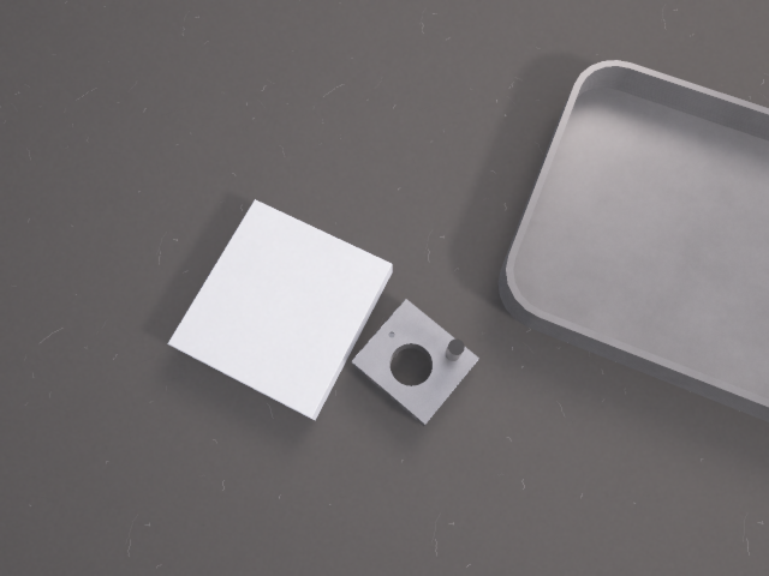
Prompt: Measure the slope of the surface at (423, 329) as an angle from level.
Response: 0°

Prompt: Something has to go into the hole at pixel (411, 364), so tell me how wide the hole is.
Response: 35 millimetres

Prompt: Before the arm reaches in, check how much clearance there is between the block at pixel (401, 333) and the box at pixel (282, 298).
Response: 7 millimetres

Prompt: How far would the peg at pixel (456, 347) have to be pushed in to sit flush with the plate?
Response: 30 millimetres

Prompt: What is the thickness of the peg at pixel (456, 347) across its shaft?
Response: 13 millimetres

